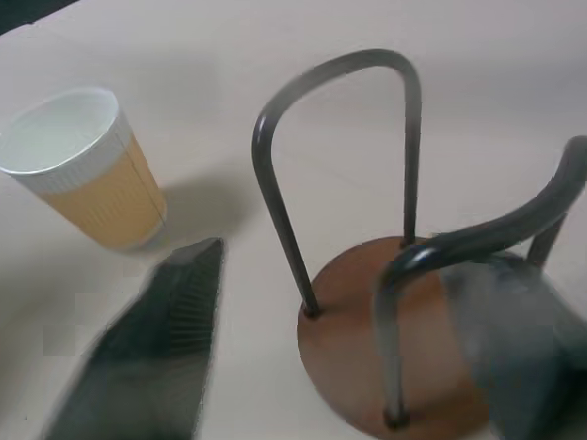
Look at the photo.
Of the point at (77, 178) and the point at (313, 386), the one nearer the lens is the point at (313, 386).
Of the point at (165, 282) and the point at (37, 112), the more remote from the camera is the point at (37, 112).
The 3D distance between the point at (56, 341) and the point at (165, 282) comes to 0.21 m.
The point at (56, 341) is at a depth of 0.24 m.
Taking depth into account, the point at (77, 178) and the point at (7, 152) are 0.05 m apart.
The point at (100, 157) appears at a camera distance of 0.22 m.
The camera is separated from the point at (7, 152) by 0.22 m.
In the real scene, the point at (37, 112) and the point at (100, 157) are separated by 0.06 m, point to point.
